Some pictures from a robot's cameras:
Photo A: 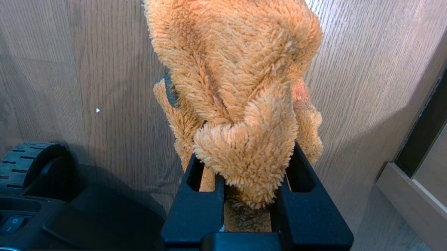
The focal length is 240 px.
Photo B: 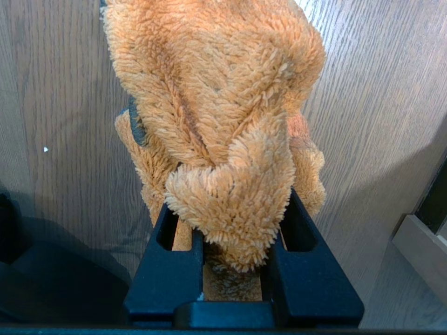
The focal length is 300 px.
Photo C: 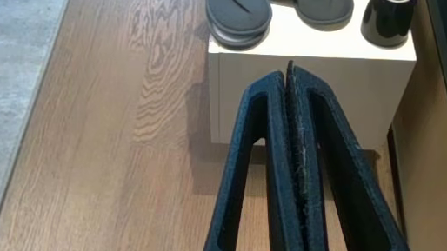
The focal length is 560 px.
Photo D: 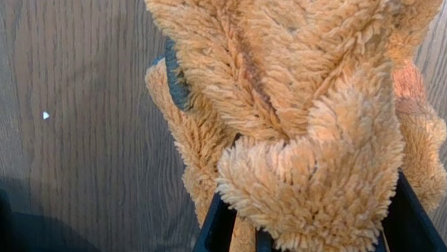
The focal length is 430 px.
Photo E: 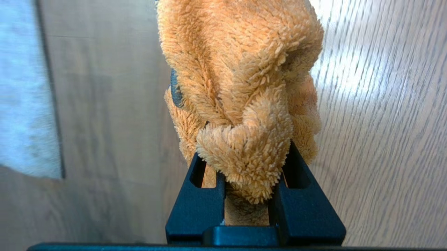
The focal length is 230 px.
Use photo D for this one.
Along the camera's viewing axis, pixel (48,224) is 53.0 cm out.
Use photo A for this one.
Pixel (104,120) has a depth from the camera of 45.9 cm.
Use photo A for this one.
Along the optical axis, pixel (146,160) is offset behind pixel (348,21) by 10.7 cm.
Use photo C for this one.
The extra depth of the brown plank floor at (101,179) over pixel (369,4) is 31.0 cm.
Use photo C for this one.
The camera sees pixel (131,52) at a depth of 156.1 cm.
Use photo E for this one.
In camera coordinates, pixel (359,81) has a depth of 32.2 cm.
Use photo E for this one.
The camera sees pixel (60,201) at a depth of 59.9 cm.
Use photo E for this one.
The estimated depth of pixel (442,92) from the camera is 29.7 cm.
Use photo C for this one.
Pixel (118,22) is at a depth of 163.0 cm.
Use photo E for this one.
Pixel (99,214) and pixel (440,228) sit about 69.0 cm from each other.
